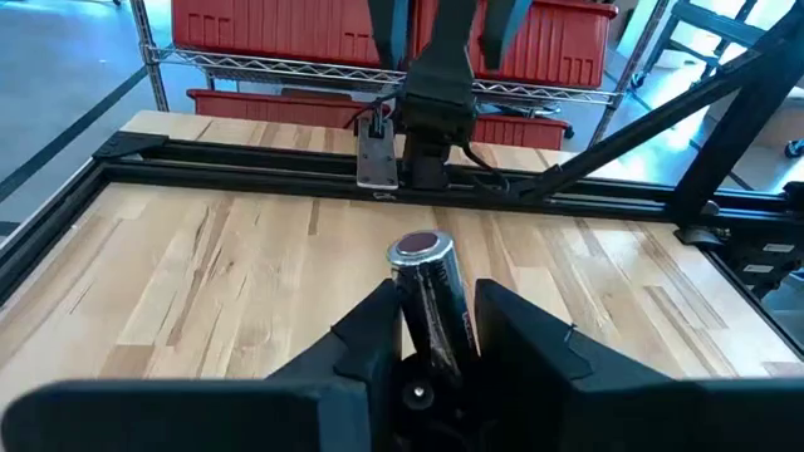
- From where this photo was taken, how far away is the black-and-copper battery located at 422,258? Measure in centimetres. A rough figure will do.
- It's 9 cm away.
